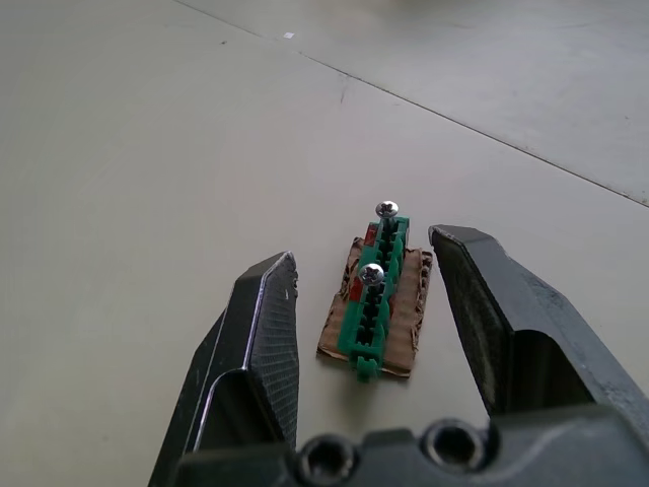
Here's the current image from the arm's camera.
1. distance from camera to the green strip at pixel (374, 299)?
101 mm
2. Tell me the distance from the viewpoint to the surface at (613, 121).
152 mm
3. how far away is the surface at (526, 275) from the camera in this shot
69 mm
